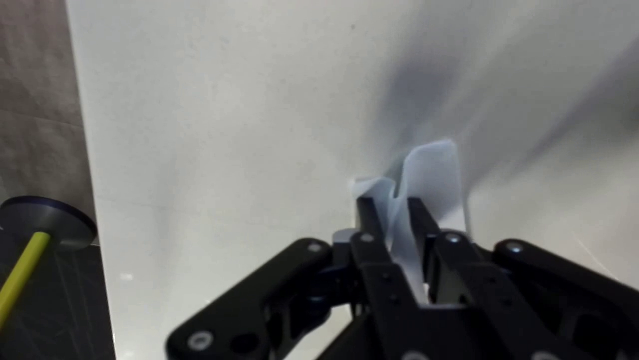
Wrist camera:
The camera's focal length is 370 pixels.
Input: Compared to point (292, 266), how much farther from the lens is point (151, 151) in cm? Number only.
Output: 4
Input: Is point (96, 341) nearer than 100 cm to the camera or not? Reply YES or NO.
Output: NO
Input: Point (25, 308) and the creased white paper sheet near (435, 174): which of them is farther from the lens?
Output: point (25, 308)
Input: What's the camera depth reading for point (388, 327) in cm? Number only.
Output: 8
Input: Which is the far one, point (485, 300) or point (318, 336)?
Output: point (318, 336)
